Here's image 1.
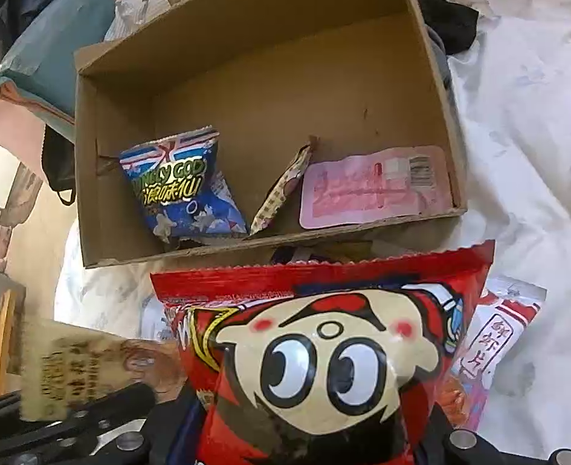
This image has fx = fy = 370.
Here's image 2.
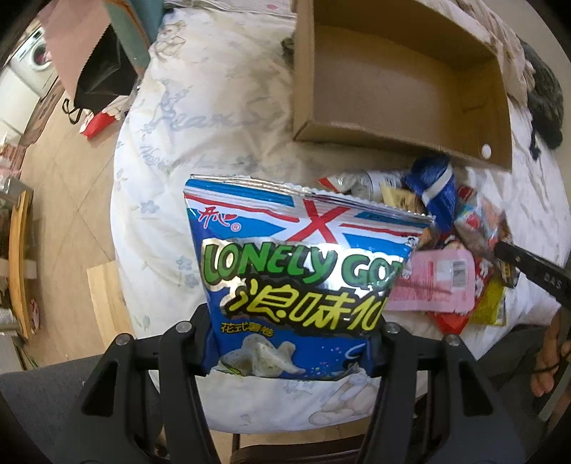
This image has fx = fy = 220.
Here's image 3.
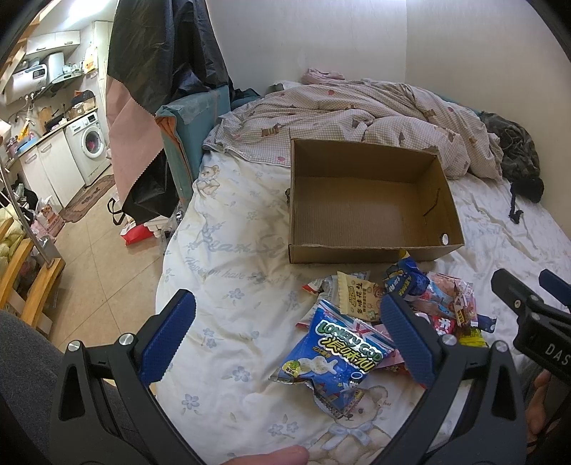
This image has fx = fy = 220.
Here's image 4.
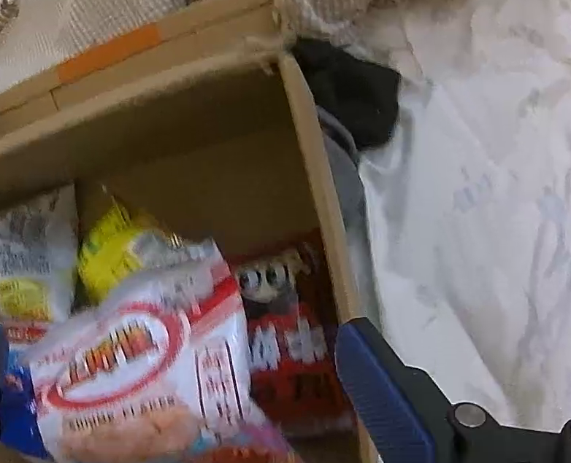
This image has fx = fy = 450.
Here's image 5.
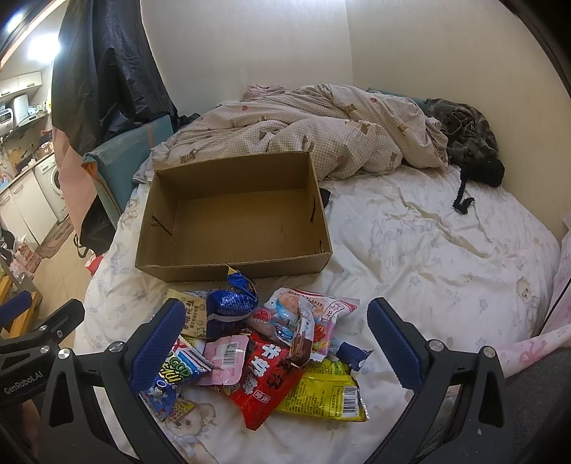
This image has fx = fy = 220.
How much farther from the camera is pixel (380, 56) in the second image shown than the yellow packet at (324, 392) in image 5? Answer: 3.3 centimeters
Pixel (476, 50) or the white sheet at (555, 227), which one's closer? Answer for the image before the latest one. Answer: the white sheet at (555, 227)
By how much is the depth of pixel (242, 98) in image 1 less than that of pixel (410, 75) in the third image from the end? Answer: 100.3 centimeters
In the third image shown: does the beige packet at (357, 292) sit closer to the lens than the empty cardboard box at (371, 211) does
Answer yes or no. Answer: yes
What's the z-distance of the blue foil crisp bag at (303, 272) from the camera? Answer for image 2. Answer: about 7.3 centimeters
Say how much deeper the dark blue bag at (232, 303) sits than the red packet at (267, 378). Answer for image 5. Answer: about 4.1 centimeters
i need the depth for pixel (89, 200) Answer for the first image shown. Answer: about 28.6 centimeters
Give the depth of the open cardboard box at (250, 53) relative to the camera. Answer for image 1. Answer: about 31.6 centimeters
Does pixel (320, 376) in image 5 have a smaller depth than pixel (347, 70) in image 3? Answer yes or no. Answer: yes
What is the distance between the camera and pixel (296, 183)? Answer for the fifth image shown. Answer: about 41.5 centimeters
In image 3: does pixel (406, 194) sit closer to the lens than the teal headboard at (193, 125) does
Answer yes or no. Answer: yes
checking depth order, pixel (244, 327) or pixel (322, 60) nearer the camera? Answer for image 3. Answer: pixel (244, 327)
